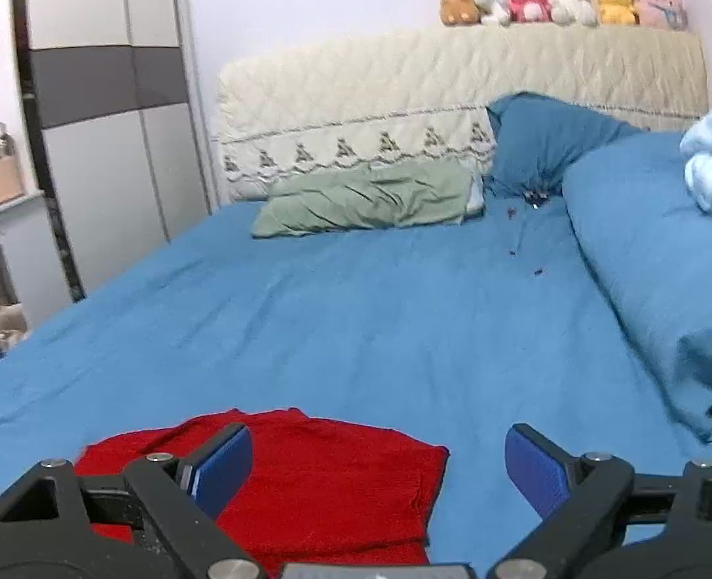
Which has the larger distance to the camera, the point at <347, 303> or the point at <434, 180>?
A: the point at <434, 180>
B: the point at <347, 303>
A
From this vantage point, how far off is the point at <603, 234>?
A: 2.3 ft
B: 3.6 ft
A
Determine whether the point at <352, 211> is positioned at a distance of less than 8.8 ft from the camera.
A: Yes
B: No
A
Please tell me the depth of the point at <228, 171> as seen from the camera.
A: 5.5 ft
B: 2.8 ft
A
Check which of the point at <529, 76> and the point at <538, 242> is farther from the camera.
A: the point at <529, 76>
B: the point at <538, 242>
A
